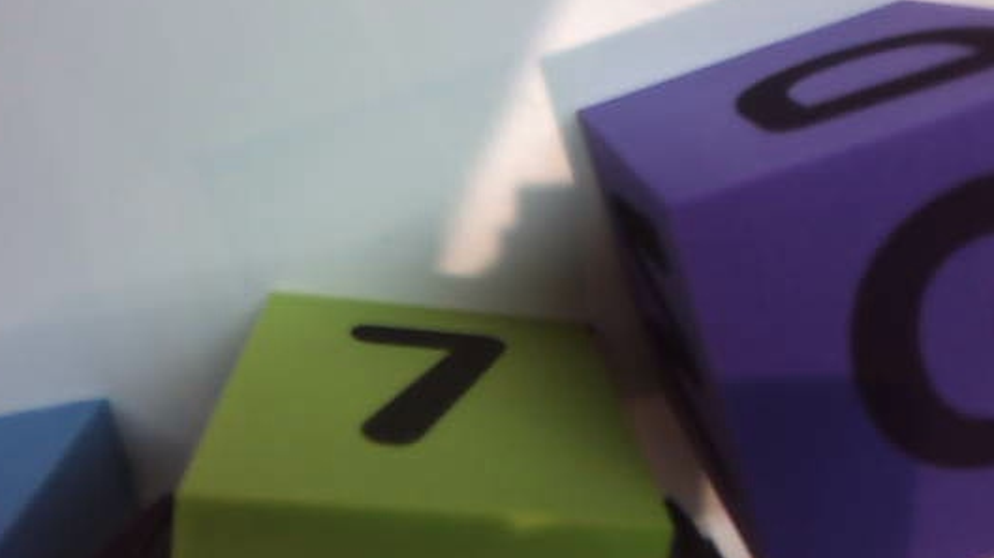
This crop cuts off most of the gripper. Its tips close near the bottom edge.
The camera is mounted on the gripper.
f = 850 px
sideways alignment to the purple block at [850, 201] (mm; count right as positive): 42
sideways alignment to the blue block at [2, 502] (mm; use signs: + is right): -53
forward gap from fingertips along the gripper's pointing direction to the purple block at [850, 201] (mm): 5
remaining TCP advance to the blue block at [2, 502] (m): 0.010
